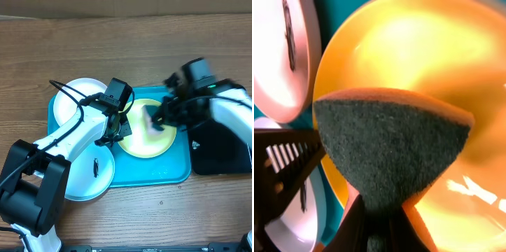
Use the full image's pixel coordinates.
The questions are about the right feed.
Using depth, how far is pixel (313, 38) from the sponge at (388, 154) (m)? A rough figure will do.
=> 0.14 meters
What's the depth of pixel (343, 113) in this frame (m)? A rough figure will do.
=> 0.08 meters
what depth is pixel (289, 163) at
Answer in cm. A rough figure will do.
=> 18 centimeters
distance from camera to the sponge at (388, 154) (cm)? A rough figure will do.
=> 8 centimeters
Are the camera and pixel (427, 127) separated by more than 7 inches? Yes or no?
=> no
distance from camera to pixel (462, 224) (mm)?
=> 153 millimeters
